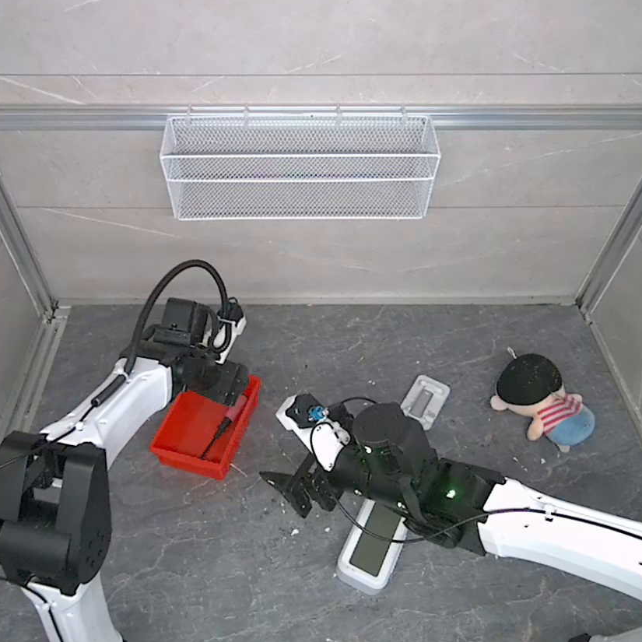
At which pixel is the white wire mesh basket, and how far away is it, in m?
(208, 177), 0.959 m
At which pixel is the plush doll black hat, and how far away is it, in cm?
(528, 377), 100.0 cm
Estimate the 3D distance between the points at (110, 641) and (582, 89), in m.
1.054
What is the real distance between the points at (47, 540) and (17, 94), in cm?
75.7
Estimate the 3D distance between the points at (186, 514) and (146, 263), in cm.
54.0
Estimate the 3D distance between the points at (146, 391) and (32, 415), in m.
0.548
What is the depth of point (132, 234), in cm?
113.1
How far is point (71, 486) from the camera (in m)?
0.490
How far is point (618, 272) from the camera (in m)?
1.184
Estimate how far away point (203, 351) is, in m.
0.819
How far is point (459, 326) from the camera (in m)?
1.195
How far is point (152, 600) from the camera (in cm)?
84.3
